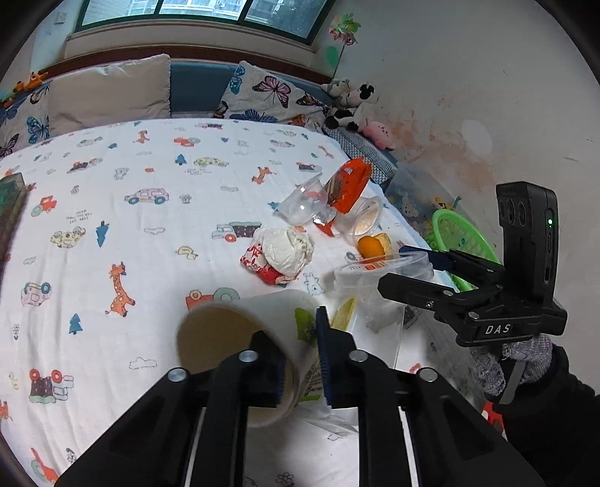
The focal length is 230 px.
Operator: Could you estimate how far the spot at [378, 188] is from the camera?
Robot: about 452 millimetres
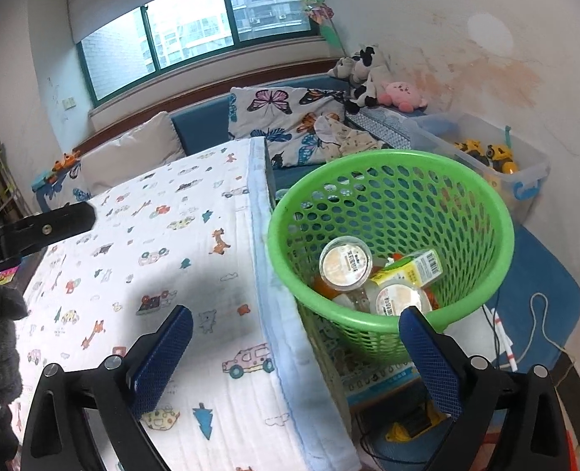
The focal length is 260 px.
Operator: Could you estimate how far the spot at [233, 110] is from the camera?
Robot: about 1162 millimetres
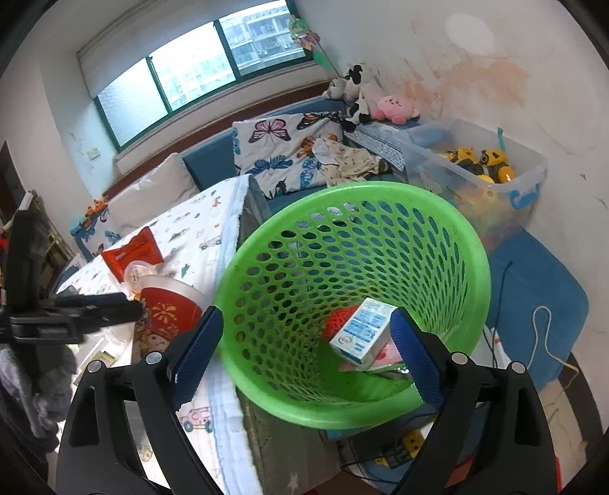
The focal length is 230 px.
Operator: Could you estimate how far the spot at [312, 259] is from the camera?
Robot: about 348 millimetres
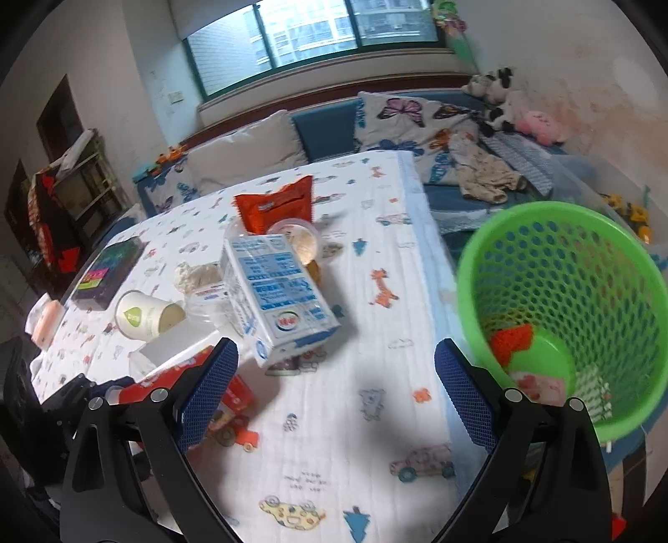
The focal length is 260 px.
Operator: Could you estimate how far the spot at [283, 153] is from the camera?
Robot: about 1117 millimetres
